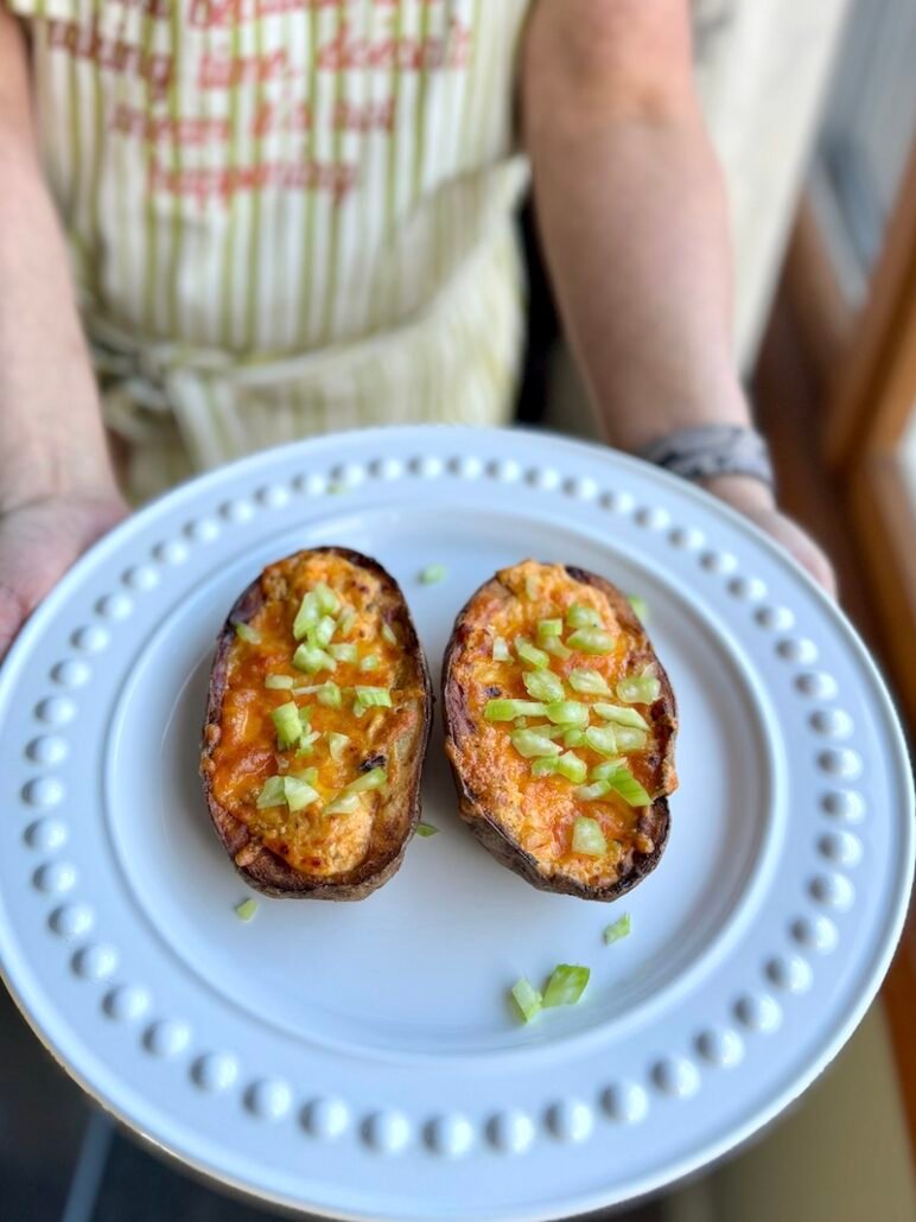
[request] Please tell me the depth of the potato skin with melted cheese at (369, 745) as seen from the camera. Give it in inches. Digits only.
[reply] 21.8
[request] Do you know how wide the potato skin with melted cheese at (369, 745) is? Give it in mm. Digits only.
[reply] 69
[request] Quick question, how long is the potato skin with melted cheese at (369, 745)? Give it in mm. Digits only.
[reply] 108
